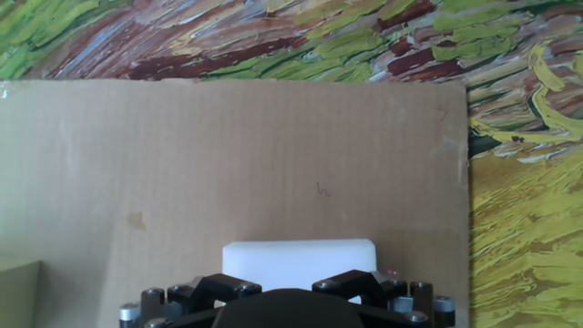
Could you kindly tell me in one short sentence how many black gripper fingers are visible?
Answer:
There are two black gripper fingers.
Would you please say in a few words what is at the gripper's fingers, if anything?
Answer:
A white block-like object
depth check: point column 301, row 265 vs point column 21, row 237, which is farther
Answer:
Point column 21, row 237 is further.
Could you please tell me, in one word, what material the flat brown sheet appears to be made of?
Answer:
Cardboard
Is the spot located at column 299, row 258 nearer the camera than the spot located at column 182, row 164 is? (Y/N)
Answer:
Y
